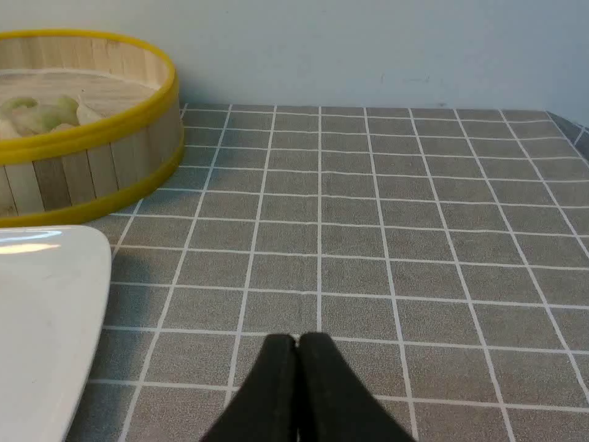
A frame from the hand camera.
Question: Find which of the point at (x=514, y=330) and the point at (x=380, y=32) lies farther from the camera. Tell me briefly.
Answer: The point at (x=380, y=32) is more distant.

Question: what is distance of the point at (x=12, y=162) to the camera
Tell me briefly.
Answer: Roughly 363 mm from the viewpoint.

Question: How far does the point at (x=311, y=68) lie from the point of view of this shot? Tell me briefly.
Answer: Maybe 588 mm.

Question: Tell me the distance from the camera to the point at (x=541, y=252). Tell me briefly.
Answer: Maybe 404 mm.

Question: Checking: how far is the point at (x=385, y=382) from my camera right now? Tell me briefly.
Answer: About 301 mm from the camera.

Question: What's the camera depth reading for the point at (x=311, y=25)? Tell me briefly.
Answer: Around 562 mm.

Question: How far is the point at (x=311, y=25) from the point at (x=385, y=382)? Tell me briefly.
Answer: I get 386 mm.

